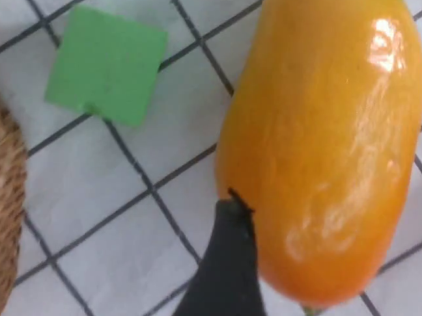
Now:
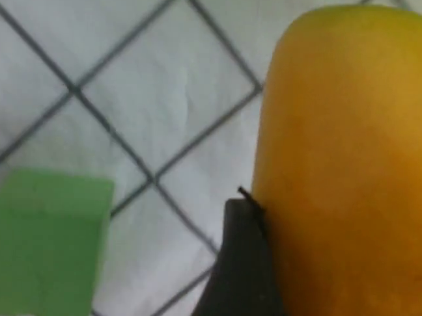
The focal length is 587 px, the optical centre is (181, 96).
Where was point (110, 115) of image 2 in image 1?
out of view
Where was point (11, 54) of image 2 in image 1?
out of view
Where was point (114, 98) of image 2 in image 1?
out of view
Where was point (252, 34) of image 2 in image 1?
out of view
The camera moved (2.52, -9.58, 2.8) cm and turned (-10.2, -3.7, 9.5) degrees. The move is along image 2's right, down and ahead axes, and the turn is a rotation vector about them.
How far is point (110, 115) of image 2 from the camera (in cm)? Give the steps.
Same point in image 1: out of view, so can't triangulate
Depth by eye ≈ 20.4 cm
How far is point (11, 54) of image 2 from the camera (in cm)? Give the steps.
Same point in image 1: out of view, so can't triangulate
Depth by eye ≈ 19.7 cm
